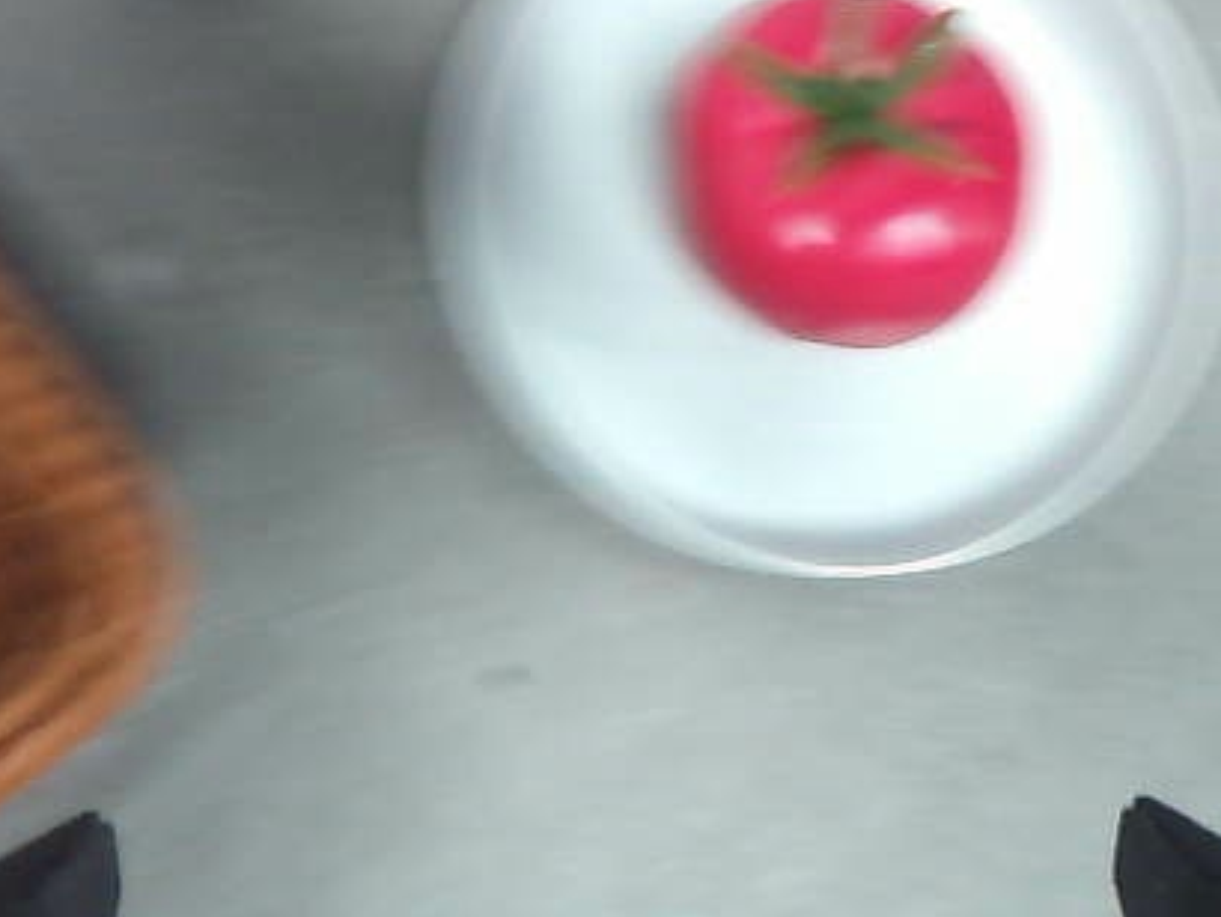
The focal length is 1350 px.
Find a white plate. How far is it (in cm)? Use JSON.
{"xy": [751, 445], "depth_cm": 34.4}
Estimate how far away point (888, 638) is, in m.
0.341
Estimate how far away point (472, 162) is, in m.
0.339
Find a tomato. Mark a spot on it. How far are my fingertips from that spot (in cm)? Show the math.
Where the fingertips would meet: at (635, 844), depth ≈ 12.3 cm
Tomato: at (850, 153), depth ≈ 30.4 cm
Forward = object depth - fingertip depth = 30.4 - 12.3 = 18.1 cm
Right of the fingertips ≈ 5.0 cm
Down from the fingertips ≈ -11.2 cm
Distance = √(forward² + right² + down²) = √(18.1² + 5.0² + (-11.2)²) = 21.9 cm
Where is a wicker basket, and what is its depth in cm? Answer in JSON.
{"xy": [16, 620], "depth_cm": 32.9}
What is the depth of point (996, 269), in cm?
31.4
